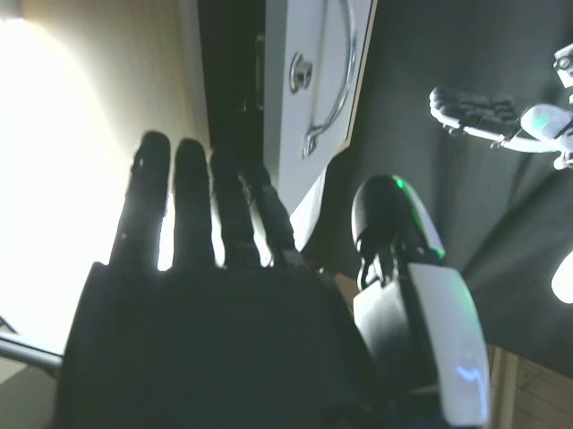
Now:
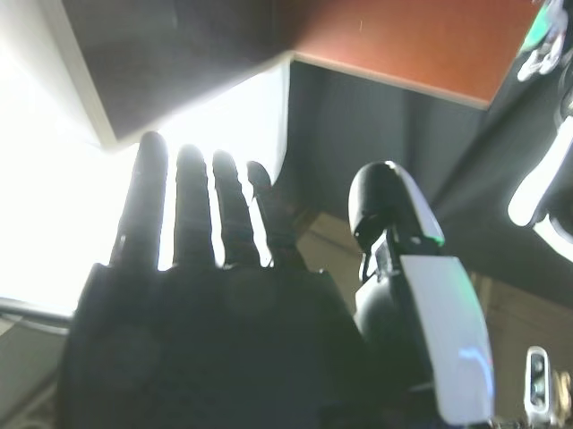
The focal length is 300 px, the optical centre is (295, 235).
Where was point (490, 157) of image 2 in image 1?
[519, 234]
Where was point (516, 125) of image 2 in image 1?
[544, 205]
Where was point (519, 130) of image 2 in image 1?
[548, 210]
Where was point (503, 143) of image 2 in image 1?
[532, 221]
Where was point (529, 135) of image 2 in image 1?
[558, 215]
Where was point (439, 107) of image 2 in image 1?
[468, 185]
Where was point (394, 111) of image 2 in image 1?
[424, 185]
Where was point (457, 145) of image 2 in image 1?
[485, 220]
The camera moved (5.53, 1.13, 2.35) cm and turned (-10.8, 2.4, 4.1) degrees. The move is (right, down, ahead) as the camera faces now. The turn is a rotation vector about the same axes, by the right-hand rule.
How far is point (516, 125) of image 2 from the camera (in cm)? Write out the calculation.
In image 1: (544, 205)
Lens distortion: too large to triangulate
Depth ≈ 77.5 cm
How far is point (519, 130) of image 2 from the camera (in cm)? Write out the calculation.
In image 1: (548, 210)
Lens distortion: too large to triangulate
Depth ≈ 78.0 cm
